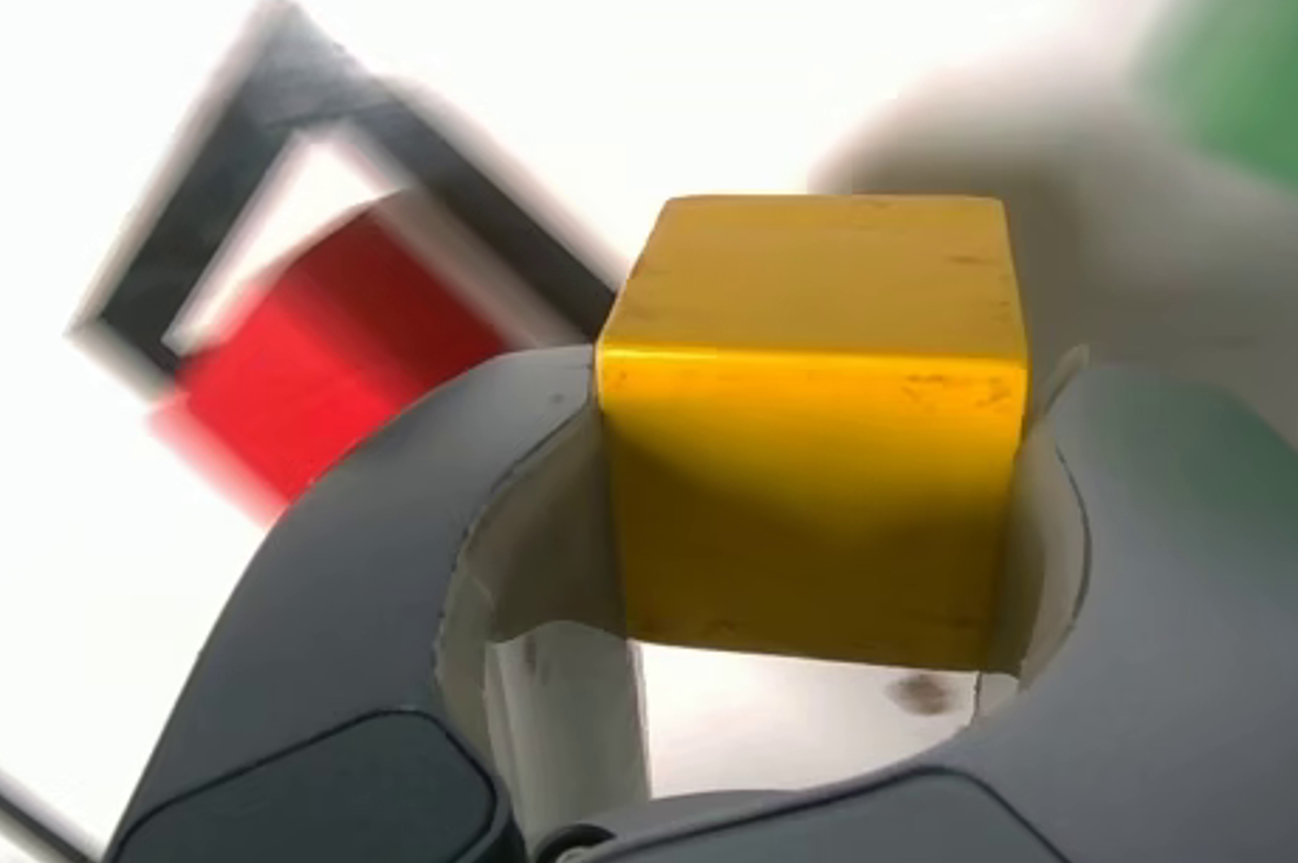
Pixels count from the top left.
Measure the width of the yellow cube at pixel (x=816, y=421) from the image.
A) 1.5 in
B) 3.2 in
A) 1.5 in
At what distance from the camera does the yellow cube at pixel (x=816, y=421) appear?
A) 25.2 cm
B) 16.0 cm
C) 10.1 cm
C) 10.1 cm
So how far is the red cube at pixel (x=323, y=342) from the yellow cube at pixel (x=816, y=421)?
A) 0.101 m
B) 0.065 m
A) 0.101 m
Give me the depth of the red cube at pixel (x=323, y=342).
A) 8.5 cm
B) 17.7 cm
B) 17.7 cm
